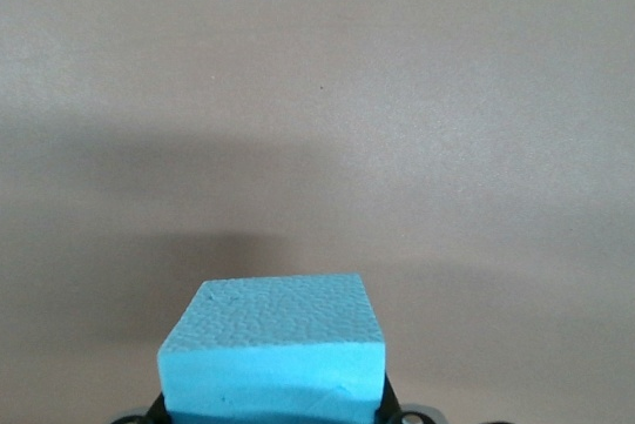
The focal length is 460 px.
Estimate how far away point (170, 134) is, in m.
0.254
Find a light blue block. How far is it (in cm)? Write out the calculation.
Pixel: (271, 362)
Edges: (162, 382), (383, 382)
Size in the image = 383 - 162 = 221 px
True size ≈ 5.6 cm
Depth = focal length × true size / size in the image = 460 × 5.6 / 221 = 11.7 cm
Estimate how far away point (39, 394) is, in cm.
27.2
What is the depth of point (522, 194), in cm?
26.2
